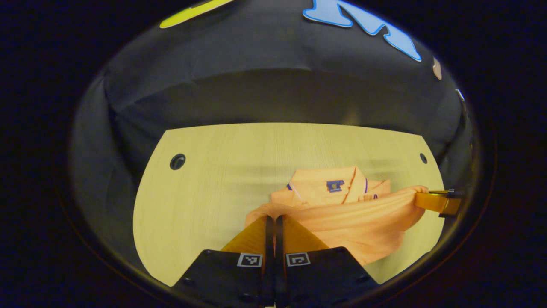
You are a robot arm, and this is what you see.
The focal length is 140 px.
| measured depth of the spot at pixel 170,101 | 32.6 centimeters |
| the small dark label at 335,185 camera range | 28.2 centimeters |
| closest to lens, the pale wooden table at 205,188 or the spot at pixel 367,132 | the pale wooden table at 205,188 |
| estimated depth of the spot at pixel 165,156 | 35.0 centimeters |
